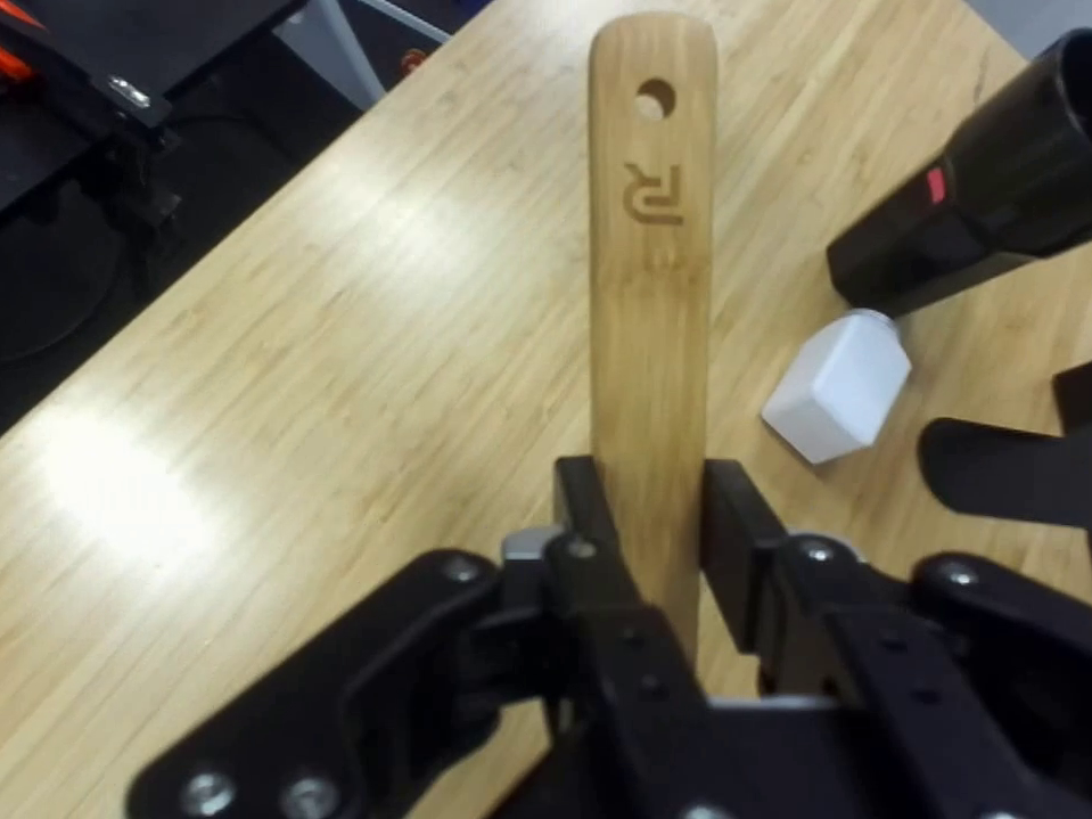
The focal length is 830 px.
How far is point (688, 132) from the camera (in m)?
0.149
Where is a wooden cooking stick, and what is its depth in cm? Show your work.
Position in the image: (655, 49)
Opposite edges: (591, 333), (706, 336)
Span in pixels = sqrt((706 - 591)^2 + (336 - 333)^2) = 115 px
Physical span ≈ 2.1 cm
Depth = focal length * physical span / span in pixels = 830 * 2.1 / 115 = 15.2 cm
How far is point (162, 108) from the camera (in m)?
0.369
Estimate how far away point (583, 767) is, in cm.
8.6
